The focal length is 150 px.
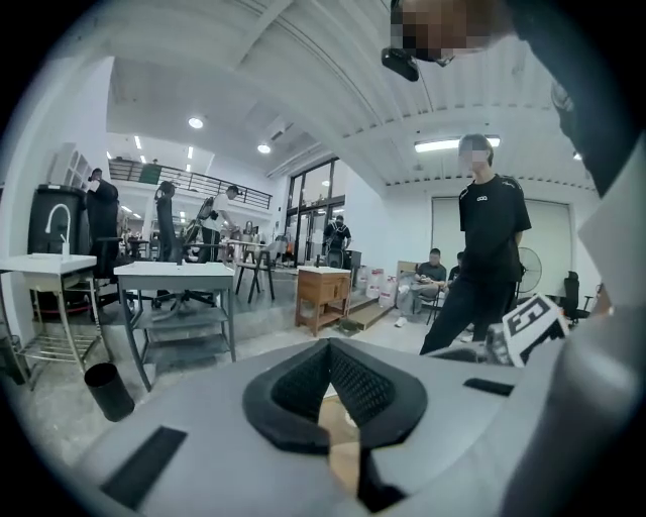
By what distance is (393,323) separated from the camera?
208.4 centimetres

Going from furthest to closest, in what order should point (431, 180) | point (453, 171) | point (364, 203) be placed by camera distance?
point (364, 203) → point (431, 180) → point (453, 171)

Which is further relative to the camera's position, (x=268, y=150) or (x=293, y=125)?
(x=268, y=150)

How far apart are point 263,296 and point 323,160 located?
5.46 meters

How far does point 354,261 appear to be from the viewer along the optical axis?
11.122ft

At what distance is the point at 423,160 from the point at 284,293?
3.34 m

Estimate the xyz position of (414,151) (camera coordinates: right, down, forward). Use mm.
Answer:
(1499, -1822, 2015)

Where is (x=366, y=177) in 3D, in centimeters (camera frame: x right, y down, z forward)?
(83.7, -165.8, 274.7)

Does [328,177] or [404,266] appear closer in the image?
[404,266]

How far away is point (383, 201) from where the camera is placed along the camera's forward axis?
353.8 centimetres

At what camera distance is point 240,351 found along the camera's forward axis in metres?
1.12

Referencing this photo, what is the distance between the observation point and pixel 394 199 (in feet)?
11.03

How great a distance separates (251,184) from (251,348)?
7.20 meters

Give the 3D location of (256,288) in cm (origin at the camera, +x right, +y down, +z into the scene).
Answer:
(-98.6, 40.4, 208.9)

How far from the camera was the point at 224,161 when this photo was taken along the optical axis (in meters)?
5.19

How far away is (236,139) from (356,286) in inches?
267.05

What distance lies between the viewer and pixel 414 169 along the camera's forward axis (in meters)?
2.08

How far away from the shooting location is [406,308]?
2.35 metres

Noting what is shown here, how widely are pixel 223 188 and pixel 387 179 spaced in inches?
249.94

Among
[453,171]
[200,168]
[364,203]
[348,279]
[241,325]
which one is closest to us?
[241,325]

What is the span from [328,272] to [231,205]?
607.1cm

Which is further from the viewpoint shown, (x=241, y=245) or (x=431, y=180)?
(x=431, y=180)

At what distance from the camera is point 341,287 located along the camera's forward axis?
186.8 centimetres
